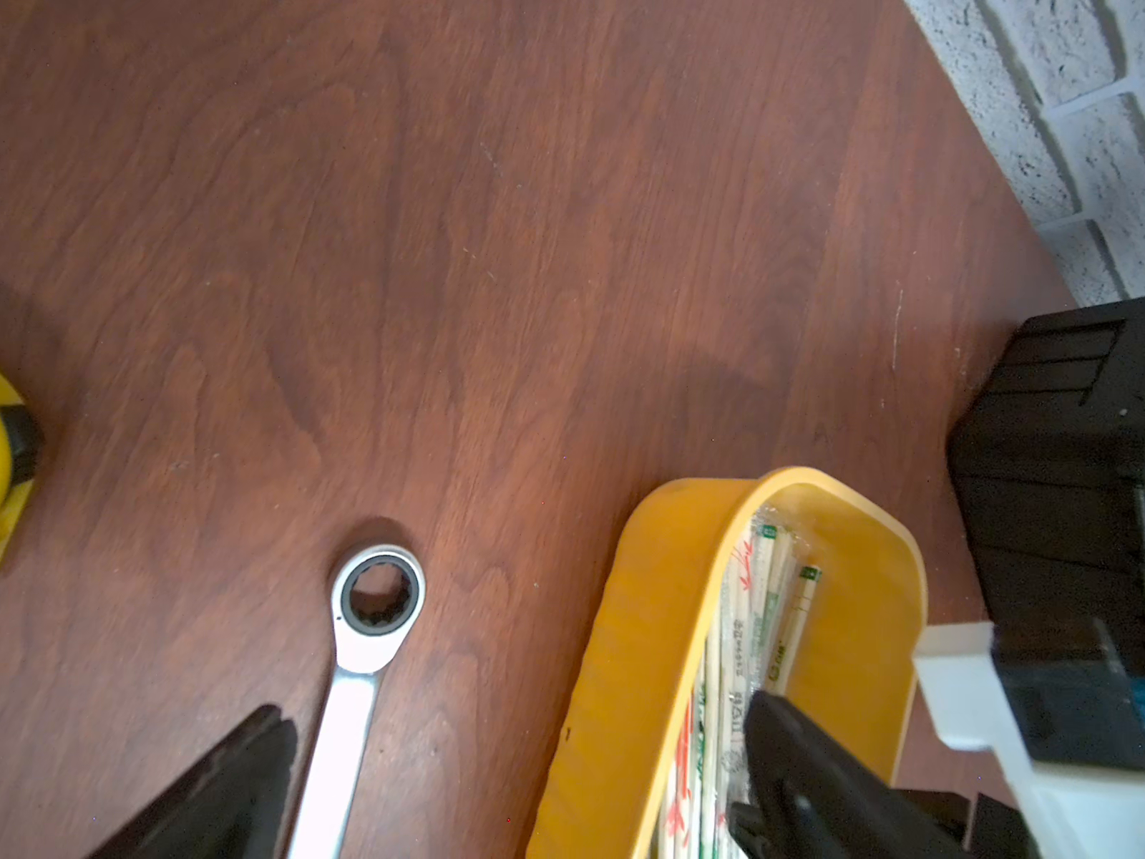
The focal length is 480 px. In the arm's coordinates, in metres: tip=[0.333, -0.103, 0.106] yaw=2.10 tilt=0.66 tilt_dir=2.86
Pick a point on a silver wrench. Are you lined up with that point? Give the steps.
Silver wrench: at (371, 636)
Spot straight below the gripper: (412, 583)
Offset right in the image ≈ -0.014 m
Offset up in the image ≈ -0.015 m
Image right, in the arm's axes = (cos(yaw), sin(yaw)) = (cos(2.10), sin(2.10)) = (-0.505, 0.863)
Image up, in the arm's axes = (-sin(yaw), cos(yaw)) = (-0.863, -0.505)
Move = offset right × image right + offset up × image up = -0.014 × (-0.505, 0.863) + (-0.015) × (-0.863, -0.505) = (0.020, -0.005) m
Goal = tip + move = (0.333, -0.103) + (0.020, -0.005) = (0.353, -0.108) m
Distance to move = √(0.020² + (-0.005)²) = 0.021 m
Lined up (within 0.02 m)? 0.021 ≥ 0.02, so no
